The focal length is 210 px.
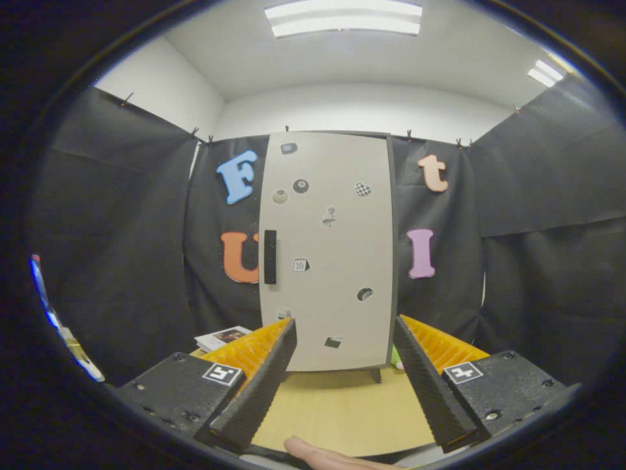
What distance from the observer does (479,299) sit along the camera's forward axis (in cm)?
89.5

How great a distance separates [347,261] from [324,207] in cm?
14.5

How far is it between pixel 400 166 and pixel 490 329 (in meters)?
1.249

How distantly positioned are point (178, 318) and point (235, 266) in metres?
0.489

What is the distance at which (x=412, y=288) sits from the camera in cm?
101.0

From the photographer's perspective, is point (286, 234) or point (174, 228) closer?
point (286, 234)

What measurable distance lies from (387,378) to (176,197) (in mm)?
1379

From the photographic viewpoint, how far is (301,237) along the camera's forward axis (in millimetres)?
451

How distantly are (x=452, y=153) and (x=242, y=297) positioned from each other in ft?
5.197

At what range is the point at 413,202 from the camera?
1.033m

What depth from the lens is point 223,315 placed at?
3.287 feet

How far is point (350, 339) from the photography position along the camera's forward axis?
0.425 m

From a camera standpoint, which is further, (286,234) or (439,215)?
(439,215)

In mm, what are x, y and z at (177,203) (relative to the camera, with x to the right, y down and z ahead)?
(-765, -202, 983)

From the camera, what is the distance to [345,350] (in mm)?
419

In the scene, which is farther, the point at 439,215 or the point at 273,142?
the point at 439,215

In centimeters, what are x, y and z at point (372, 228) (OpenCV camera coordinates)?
(13.4, -1.8, 46.8)

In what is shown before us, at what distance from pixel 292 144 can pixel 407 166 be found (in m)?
0.849

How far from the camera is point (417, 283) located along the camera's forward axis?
3.307ft

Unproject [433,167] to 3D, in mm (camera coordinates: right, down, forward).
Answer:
(693, -465, 1029)

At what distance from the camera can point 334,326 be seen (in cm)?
42.8
